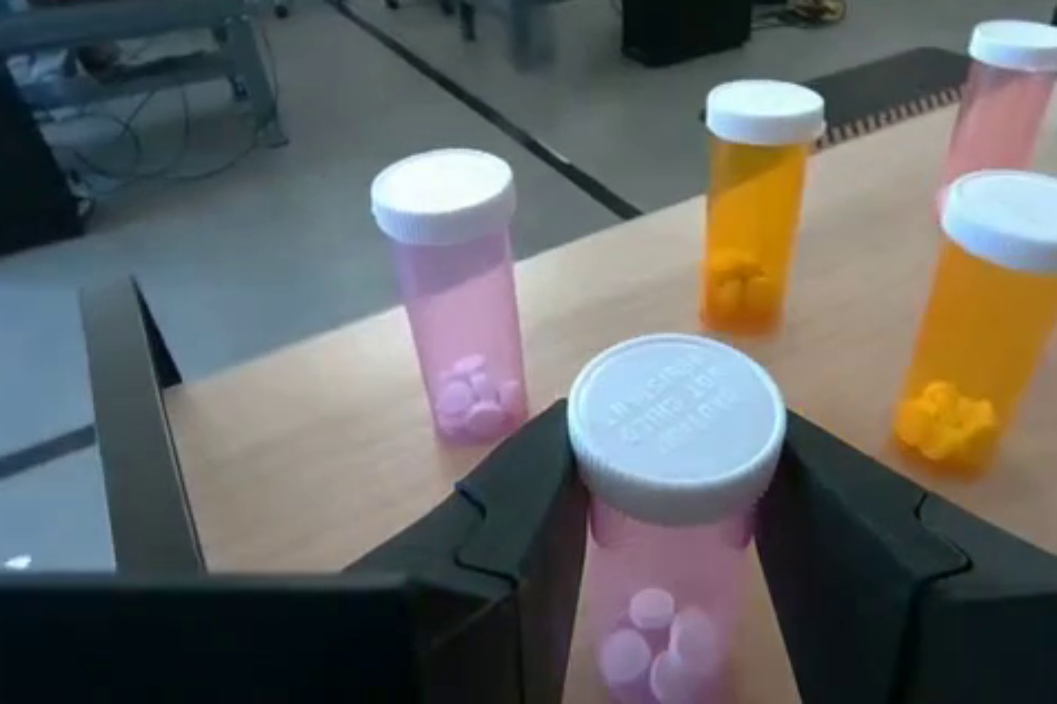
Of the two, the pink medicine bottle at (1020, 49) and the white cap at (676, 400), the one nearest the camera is the white cap.
